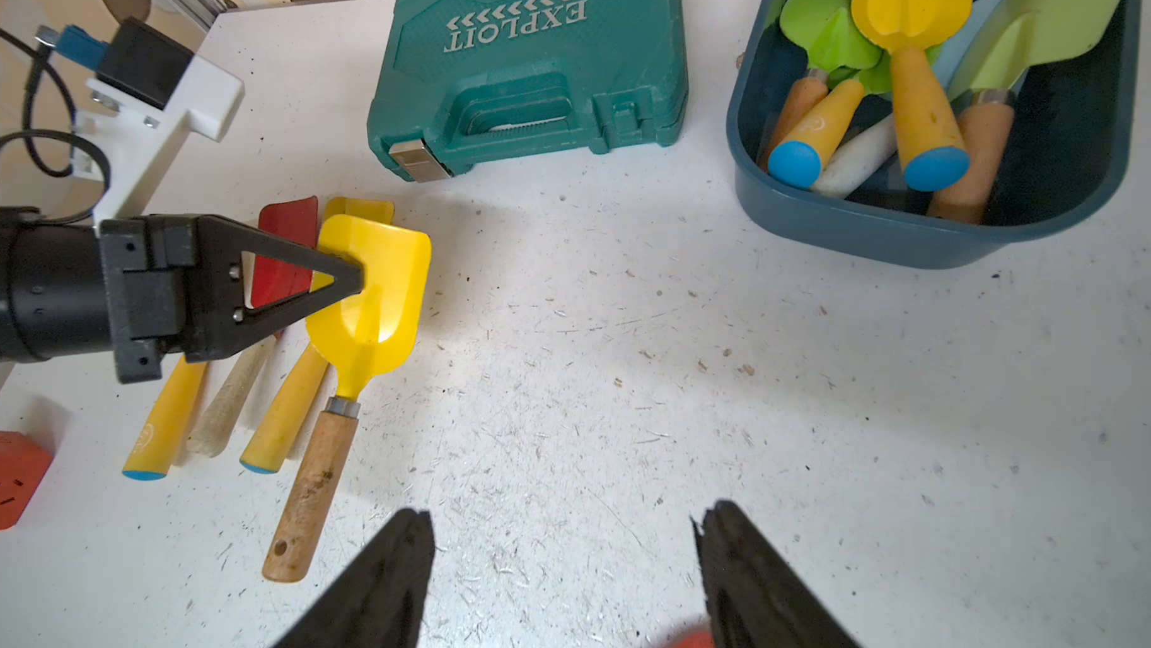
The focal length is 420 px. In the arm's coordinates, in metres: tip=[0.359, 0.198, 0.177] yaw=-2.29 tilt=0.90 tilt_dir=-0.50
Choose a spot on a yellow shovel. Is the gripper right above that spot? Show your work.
Yellow shovel: pixel (364, 332)
Going straight down, the gripper lands at: (633, 505)
Gap right in the picture ~ -0.154 m
Gap up in the picture ~ 0.090 m
Picture right, in the arm's axes = (cos(yaw), sin(yaw)) = (cos(-2.29), sin(-2.29)) = (-0.659, -0.752)
Picture up, in the arm's axes = (-sin(yaw), cos(yaw)) = (0.752, -0.659)
Move = gap right * picture right + gap up * picture up = -0.154 * (-0.659, -0.752) + 0.090 * (0.752, -0.659) = (0.169, 0.056) m
Goal = tip + move = (0.359, 0.198) + (0.169, 0.056) = (0.528, 0.254) m
Length of the move = sqrt(0.169**2 + 0.056**2) = 0.178 m
Lined up (within 0.02 m)? 0.178 >= 0.02, so no
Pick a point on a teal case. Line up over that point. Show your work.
Teal case: pixel (536, 56)
Going straight down, the gripper lands at: (633, 505)
Gap right in the picture ~ -0.046 m
Gap up in the picture ~ 0.272 m
Picture right, in the arm's axes = (cos(yaw), sin(yaw)) = (cos(-2.29), sin(-2.29)) = (-0.659, -0.752)
Picture up, in the arm's axes = (-sin(yaw), cos(yaw)) = (0.752, -0.659)
Move = gap right * picture right + gap up * picture up = -0.046 * (-0.659, -0.752) + 0.272 * (0.752, -0.659) = (0.235, -0.145) m
Goal = tip + move = (0.359, 0.198) + (0.235, -0.145) = (0.594, 0.053) m
Length of the move = sqrt(0.235**2 + (-0.145)**2) = 0.276 m
Lined up already (within 0.02 m)? 0.276 >= 0.02, so no
